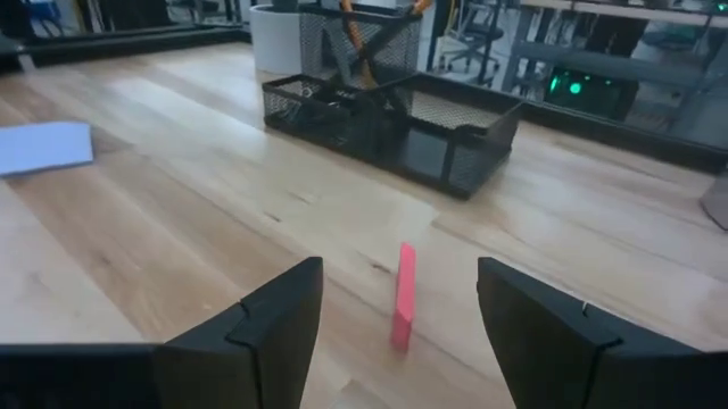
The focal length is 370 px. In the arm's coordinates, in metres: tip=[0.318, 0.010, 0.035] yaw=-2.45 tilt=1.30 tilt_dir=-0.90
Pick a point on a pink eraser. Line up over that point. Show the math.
Pink eraser: pixel (403, 318)
Where the gripper would land: (378, 379)
Gap right in the image: about 0.008 m
Gap up in the image: about 0.018 m
Image right, in the arm's axes = (cos(yaw), sin(yaw)) = (cos(-2.45), sin(-2.45)) = (-0.770, -0.638)
Image up, in the arm's axes = (-sin(yaw), cos(yaw)) = (0.638, -0.770)
Move = gap right * image right + gap up * image up = 0.008 * (-0.770, -0.638) + 0.018 * (0.638, -0.770) = (0.005, -0.019) m
New position = tip + move = (0.318, 0.010) + (0.005, -0.019) = (0.323, -0.009) m
Length of the move = sqrt(0.005^2 + (-0.019)^2) = 0.01965 m
Lined up already (within 0.02 m)? 0.01965 < 0.02, so yes
